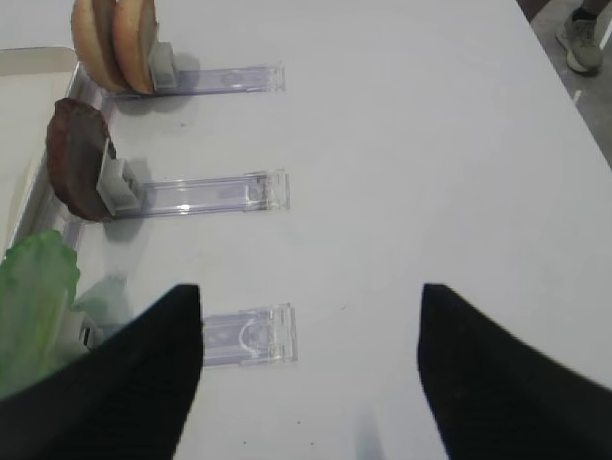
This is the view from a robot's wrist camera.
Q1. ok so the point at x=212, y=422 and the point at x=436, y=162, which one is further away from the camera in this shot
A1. point at x=436, y=162

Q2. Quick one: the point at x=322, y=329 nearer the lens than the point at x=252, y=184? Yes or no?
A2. Yes.

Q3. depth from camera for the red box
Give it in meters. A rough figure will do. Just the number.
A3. No red box visible.

